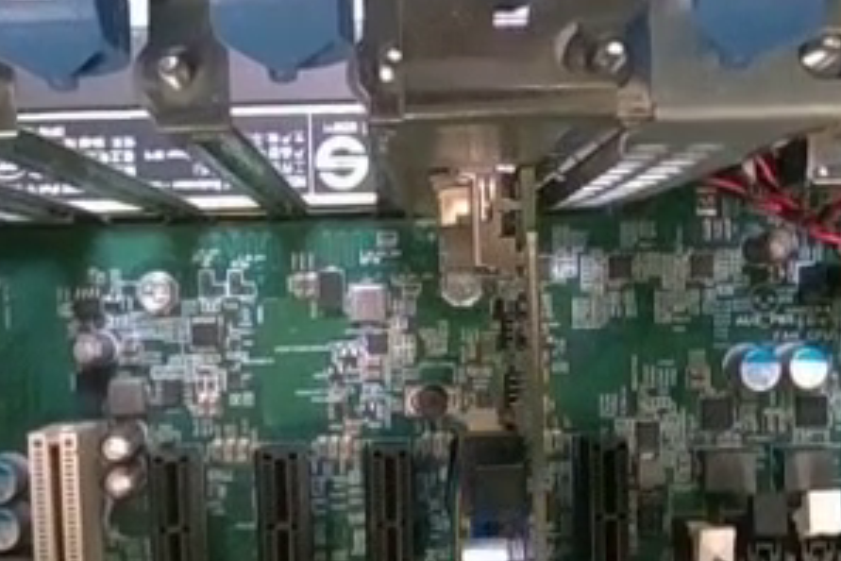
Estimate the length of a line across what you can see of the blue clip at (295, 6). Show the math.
Physical size ≈ 1.2 cm
Edge pixels: (209, 16), (353, 1)
Apparent size = √((353 - 209)² + (16 - 1)²) = 145 px
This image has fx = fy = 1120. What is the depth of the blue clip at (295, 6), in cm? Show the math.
Depth = focal length × physical size / apparent size = 1120 × 1.2 / 145 = 9.3 cm
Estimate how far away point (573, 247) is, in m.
0.215
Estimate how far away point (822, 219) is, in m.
0.211
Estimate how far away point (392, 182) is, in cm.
16.2
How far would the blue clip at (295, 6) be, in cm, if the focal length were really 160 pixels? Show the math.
Depth = focal length × physical size / apparent size = 160 × 1.2 / 145 = 1.3 cm
